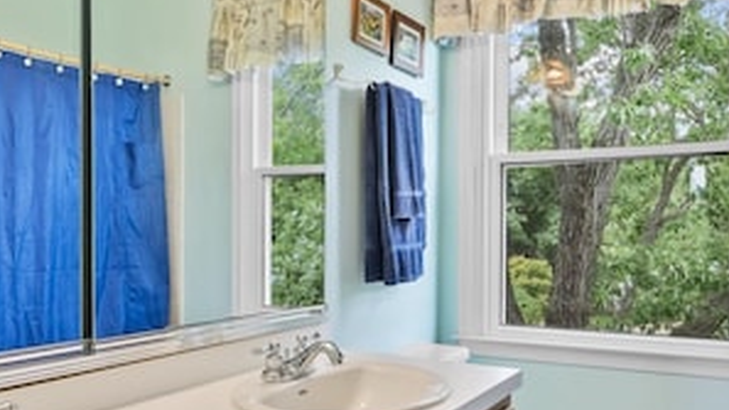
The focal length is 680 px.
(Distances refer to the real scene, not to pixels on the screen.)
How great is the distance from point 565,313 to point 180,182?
1.56 metres

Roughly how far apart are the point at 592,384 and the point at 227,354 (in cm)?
140

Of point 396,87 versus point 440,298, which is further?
point 440,298

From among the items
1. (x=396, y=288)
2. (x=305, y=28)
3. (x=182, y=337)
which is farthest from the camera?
(x=396, y=288)

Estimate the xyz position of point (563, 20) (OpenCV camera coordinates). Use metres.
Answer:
(0.70, -0.64, 2.49)

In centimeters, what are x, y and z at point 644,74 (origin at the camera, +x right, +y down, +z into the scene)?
(94, -43, 238)

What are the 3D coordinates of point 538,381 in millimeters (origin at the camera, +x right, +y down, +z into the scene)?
(626, 644, 2435)

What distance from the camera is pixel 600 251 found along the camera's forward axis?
2426 millimetres

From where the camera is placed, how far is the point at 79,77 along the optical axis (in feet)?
4.16

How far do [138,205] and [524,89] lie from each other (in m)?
1.62

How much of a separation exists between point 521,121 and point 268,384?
1520mm

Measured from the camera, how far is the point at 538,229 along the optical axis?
8.29 feet

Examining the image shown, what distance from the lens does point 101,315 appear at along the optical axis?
1.28 m

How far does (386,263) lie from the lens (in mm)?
2097

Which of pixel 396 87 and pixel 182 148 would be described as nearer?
pixel 182 148

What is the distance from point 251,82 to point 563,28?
1303mm

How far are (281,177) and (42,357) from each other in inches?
31.7

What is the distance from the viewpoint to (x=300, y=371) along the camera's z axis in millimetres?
1529

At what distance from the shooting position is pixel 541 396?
2426 millimetres

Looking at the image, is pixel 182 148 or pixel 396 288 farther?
pixel 396 288

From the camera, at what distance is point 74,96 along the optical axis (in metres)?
1.26

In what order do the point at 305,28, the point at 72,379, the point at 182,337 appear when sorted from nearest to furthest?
the point at 72,379 → the point at 182,337 → the point at 305,28

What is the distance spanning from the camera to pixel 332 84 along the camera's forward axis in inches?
78.1
